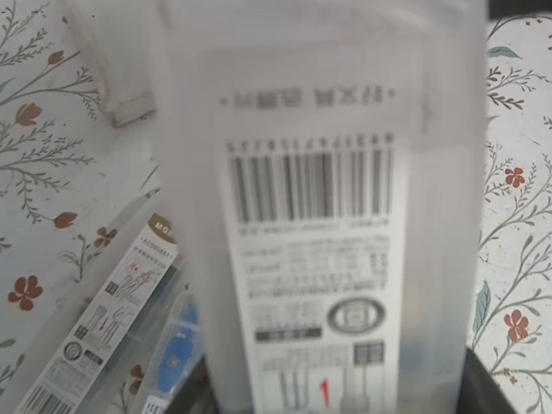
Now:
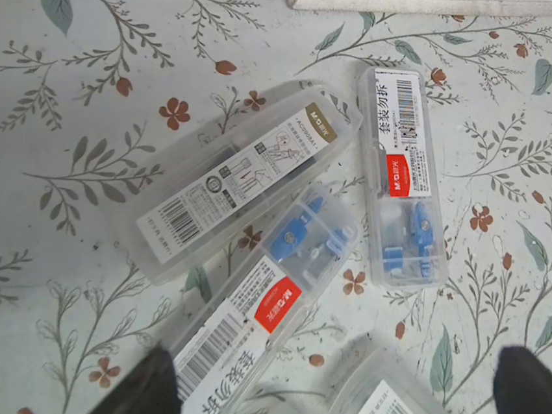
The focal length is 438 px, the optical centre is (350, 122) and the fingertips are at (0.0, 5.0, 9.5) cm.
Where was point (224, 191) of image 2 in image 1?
[86, 351]
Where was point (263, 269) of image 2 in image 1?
[152, 410]
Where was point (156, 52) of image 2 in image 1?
out of view
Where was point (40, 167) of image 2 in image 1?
out of view
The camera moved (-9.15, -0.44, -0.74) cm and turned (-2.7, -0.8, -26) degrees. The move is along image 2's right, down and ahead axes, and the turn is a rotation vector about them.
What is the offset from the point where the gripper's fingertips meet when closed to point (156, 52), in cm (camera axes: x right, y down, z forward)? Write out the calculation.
In image 1: out of view, so can't triangulate
Depth: about 25.6 cm
Right of the camera: about -11.3 cm
Down from the camera: about -3.8 cm
From the fingertips = (right, down, depth) - fingertips = (-11.3, -3.8, 25.6) - (0.0, 5.0, 9.5) = (-11.3, -8.8, 16.1) cm
If I closed now, would that point be between the fingertips? no
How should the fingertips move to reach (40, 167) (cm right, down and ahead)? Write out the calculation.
In image 1: out of view, so can't triangulate
Depth: about 22.3 cm
Right of the camera = (x - centre x) * depth / focal length = (40 - 350) * 22.3 / 438 = -15.8 cm
Down from the camera = (y - centre y) * depth / focal length = (167 - 122) * 22.3 / 438 = 2.3 cm
From the fingertips = (right, down, depth) - fingertips = (-15.8, 2.3, 22.3) - (0.0, 5.0, 9.5) = (-15.8, -2.7, 12.8) cm
If I closed now, would that point be between the fingertips? no
